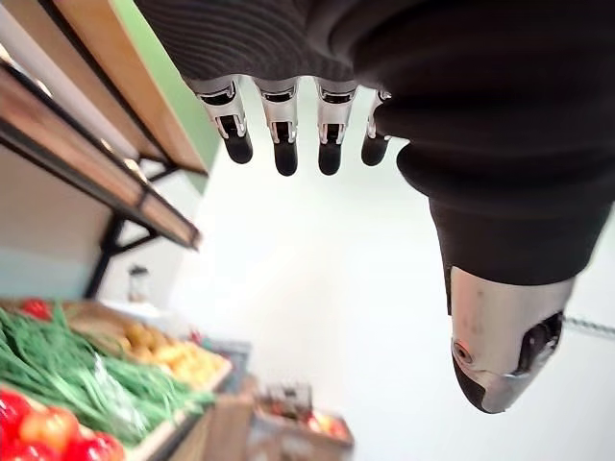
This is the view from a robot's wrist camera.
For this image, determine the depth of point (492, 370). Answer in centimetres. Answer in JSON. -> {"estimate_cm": 10.2}
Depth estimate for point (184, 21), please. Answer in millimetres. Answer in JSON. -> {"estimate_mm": 75}
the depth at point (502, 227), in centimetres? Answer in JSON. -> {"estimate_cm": 6.8}
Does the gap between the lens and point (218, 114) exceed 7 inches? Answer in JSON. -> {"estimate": false}
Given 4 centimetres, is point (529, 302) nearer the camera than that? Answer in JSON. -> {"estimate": false}
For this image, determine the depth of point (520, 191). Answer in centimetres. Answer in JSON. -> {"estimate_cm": 6.0}
